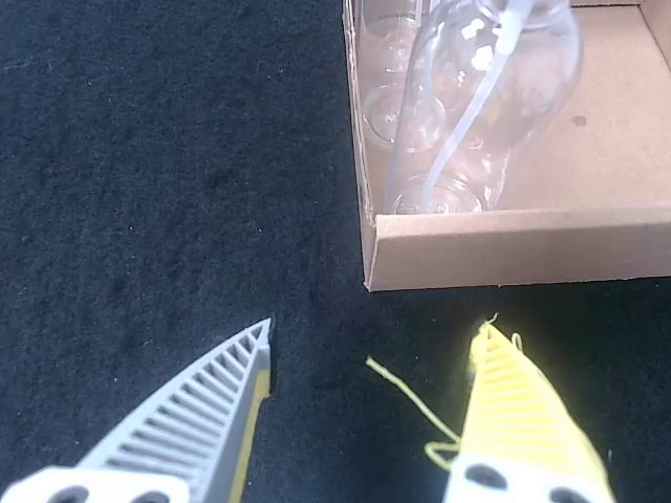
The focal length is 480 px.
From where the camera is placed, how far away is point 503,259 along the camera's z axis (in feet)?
0.503

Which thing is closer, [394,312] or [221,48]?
[394,312]

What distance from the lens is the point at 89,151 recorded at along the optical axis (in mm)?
210

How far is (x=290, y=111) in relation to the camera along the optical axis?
8.55 inches

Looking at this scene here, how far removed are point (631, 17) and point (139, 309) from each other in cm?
26.8

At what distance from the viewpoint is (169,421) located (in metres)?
0.083

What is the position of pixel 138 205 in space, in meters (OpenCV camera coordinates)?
(-0.076, -0.016, 0.198)

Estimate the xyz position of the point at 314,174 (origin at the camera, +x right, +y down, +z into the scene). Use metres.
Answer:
(-0.004, -0.030, 0.204)

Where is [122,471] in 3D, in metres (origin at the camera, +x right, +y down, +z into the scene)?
(-0.029, 0.033, 0.069)

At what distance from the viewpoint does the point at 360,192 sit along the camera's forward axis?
0.178 meters

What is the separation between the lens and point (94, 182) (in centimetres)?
20.3

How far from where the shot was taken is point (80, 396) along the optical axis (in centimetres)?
16.8

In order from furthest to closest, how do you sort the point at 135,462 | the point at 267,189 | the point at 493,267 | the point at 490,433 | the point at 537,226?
the point at 267,189 → the point at 493,267 → the point at 537,226 → the point at 490,433 → the point at 135,462

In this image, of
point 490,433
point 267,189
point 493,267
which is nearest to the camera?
point 490,433

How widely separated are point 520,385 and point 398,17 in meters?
0.191

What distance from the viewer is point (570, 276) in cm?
17.5

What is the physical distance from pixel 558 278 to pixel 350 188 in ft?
0.284

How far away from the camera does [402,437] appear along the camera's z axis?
160 mm

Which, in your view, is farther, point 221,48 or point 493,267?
point 221,48

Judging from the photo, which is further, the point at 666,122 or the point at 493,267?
the point at 666,122

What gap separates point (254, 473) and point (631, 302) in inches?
5.84

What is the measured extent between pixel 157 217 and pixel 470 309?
0.422ft

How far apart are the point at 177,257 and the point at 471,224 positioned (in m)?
0.114
